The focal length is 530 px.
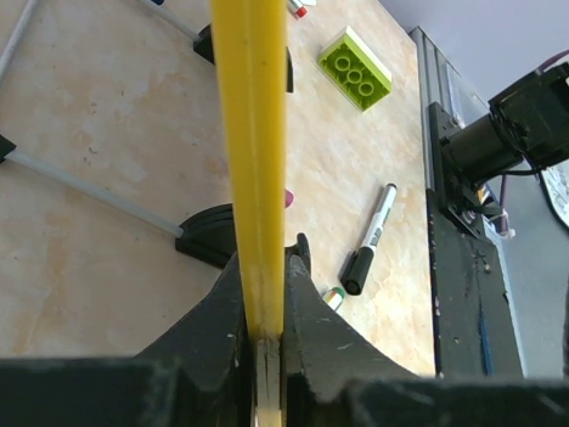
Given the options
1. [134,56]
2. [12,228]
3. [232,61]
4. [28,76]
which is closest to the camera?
[232,61]

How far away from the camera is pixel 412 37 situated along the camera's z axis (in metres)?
0.79

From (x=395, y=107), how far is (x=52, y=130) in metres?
0.41

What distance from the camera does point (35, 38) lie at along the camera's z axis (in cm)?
24.1

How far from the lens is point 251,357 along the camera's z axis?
0.10 m

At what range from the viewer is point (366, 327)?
1.073 feet

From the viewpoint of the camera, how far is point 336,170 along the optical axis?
0.40 meters

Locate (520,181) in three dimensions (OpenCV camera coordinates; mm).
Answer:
(353, -48, 793)

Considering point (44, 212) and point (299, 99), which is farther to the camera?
point (299, 99)

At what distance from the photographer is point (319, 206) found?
1.165 ft

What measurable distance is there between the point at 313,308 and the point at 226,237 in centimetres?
13.9

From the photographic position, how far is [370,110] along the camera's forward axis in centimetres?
50.3

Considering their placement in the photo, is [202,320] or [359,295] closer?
[202,320]

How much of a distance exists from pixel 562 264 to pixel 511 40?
34.1 centimetres

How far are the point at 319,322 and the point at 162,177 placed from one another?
17.5 cm

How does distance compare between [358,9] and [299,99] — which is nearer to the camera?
[299,99]

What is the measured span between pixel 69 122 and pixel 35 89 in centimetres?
2.0

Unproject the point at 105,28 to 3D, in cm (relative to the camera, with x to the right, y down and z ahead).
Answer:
(-9.8, -10.1, 28.1)

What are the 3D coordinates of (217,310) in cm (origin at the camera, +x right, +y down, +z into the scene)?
(-1.4, 1.9, 10.5)

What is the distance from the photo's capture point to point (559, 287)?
67.2 centimetres

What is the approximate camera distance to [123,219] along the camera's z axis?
0.23m

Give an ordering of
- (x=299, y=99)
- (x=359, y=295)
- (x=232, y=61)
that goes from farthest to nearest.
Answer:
(x=299, y=99), (x=359, y=295), (x=232, y=61)

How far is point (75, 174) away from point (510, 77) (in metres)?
0.79
